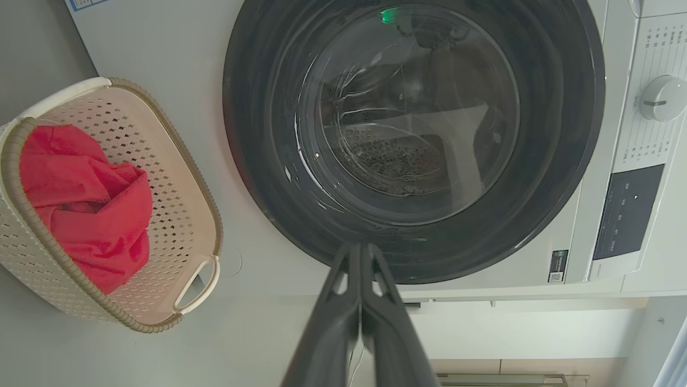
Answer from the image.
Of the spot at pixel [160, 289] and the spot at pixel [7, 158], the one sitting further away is the spot at pixel [160, 289].
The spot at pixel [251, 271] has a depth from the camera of 23.0 in.
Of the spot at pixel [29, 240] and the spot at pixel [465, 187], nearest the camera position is the spot at pixel [29, 240].
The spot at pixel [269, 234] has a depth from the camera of 21.1 in.
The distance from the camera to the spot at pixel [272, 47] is 15.0 in.
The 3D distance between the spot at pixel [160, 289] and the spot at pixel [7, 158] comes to 9.8 in.
